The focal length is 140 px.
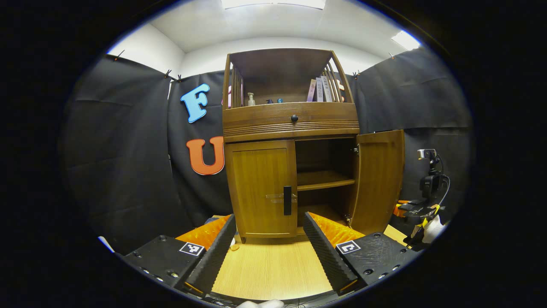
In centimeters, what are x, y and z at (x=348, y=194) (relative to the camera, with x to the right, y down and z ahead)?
(34.6, 19.5, 53.0)

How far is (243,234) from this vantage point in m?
0.538

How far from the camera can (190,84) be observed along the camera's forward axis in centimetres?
80.8

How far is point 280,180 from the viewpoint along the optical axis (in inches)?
19.32

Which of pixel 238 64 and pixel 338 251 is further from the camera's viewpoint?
pixel 238 64

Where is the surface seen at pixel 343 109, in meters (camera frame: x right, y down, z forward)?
(0.270, -0.202, 0.437)

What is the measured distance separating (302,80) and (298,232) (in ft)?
3.298

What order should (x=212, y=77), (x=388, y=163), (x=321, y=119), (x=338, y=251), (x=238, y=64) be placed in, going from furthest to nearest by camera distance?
(x=212, y=77), (x=238, y=64), (x=321, y=119), (x=388, y=163), (x=338, y=251)

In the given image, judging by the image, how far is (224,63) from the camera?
2.760 feet

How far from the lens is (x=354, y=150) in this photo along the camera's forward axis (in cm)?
45.8

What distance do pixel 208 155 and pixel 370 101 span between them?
1.416 m

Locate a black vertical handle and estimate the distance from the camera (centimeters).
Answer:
(286,200), 48.1 centimeters

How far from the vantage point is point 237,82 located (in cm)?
63.4

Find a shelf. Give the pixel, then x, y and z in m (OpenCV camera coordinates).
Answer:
[324, 182], at (0.217, 0.119, 0.523)

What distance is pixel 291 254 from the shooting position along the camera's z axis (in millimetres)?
461

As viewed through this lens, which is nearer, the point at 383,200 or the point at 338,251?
the point at 338,251

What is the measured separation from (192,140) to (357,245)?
1029 millimetres

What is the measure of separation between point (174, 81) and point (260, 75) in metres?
0.778

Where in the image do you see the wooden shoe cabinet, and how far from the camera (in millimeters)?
(290, 124), 452 millimeters

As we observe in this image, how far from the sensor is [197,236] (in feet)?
0.280
